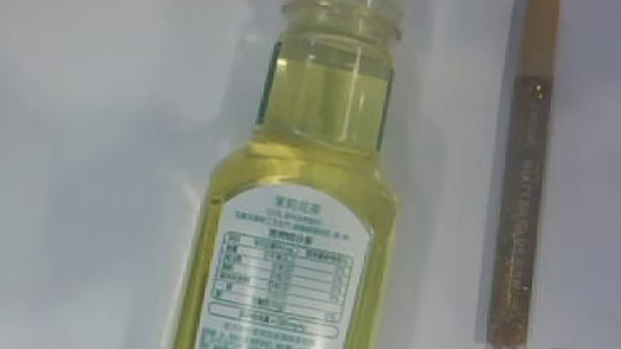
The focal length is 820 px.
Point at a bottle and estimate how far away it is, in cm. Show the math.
Pixel: (292, 249)
Edge pixels: (188, 270), (380, 308)
Apparent size = sqrt((380 - 188)^2 + (308 - 270)^2) = 196 px
Actual size ≈ 5.8 cm
Depth = focal length * actual size / apparent size = 820 * 5.8 / 196 = 24.3 cm
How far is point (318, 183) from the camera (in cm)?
23.9
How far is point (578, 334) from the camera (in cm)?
30.3
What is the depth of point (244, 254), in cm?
23.5
